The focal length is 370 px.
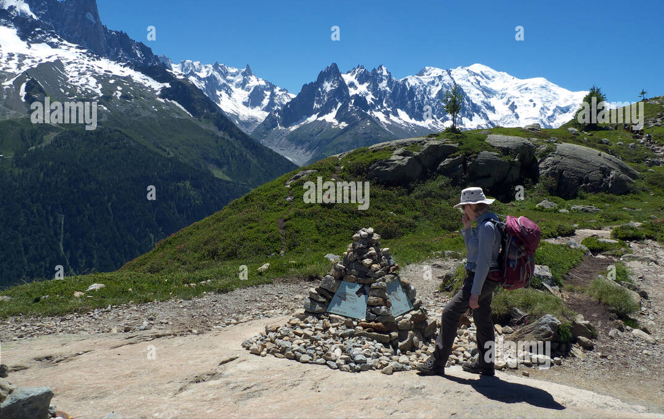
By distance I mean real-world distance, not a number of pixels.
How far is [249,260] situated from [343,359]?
62.0 feet

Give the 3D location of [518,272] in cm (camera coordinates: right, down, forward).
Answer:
(357, 120, 697)

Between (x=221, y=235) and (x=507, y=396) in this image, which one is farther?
(x=221, y=235)

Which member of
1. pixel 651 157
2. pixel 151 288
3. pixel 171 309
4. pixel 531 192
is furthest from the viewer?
pixel 651 157

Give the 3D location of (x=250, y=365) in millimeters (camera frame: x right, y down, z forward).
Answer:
(-1991, 3842, 8948)

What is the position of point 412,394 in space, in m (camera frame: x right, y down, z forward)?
(1.48, 3.40, 6.63)

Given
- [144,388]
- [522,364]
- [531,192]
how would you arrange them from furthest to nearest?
[531,192], [522,364], [144,388]

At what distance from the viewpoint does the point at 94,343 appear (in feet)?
39.2

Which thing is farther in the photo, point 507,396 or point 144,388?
point 144,388

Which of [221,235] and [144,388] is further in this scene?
[221,235]

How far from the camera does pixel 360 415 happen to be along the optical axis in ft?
19.0

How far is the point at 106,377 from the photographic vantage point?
858cm

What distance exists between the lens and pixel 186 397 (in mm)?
7165

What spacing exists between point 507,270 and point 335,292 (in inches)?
229

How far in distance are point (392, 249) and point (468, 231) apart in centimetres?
1844

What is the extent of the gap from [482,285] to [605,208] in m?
39.2

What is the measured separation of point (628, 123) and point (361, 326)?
91432mm

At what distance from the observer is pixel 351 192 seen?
39.7 metres

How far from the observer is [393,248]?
26.0m

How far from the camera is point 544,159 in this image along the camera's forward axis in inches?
1788

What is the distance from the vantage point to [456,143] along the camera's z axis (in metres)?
45.9

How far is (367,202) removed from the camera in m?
37.4

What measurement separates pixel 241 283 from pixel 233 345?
900cm
